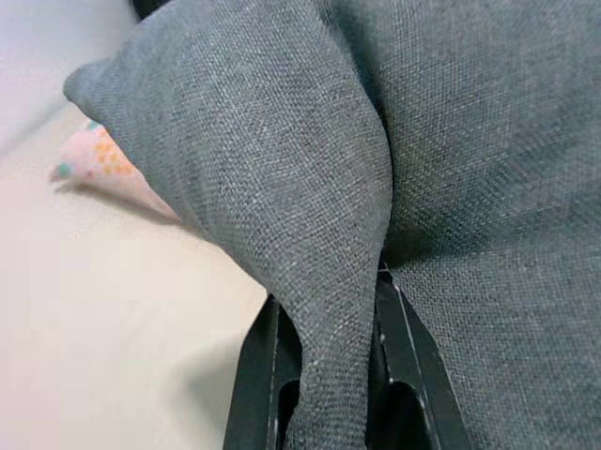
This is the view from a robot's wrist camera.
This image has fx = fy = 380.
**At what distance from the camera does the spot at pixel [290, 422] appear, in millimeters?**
63 millimeters

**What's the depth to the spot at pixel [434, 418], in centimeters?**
6 centimeters

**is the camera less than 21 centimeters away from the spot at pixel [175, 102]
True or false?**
true

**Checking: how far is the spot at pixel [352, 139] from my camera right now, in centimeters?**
8 centimeters

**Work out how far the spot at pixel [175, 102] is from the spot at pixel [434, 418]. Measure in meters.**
0.08 meters

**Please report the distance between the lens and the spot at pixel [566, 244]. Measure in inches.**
3 inches

